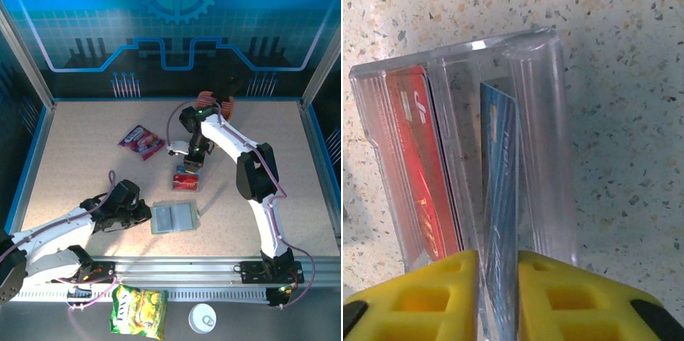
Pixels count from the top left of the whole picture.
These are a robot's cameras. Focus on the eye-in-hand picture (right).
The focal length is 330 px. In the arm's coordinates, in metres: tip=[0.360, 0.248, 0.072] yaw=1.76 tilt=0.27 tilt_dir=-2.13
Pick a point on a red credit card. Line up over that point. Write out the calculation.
Red credit card: pixel (420, 167)
Spot straight below the gripper: (496, 265)
Gap right in the image ≈ -0.034 m
Gap up in the image ≈ 0.018 m
Image right, in the arm's axes = (cos(yaw), sin(yaw)) = (cos(1.76), sin(1.76)) = (-0.188, 0.982)
Image up, in the arm's axes = (-sin(yaw), cos(yaw)) = (-0.982, -0.188)
Move = gap right × image right + gap up × image up = -0.034 × (-0.188, 0.982) + 0.018 × (-0.982, -0.188) = (-0.011, -0.037) m
Goal = tip + move = (0.360, 0.248) + (-0.011, -0.037) = (0.349, 0.211) m
Length of the move = √((-0.011)² + (-0.037)²) = 0.039 m
Lined up before the move (within 0.02 m)? 0.039 ≥ 0.02, so no
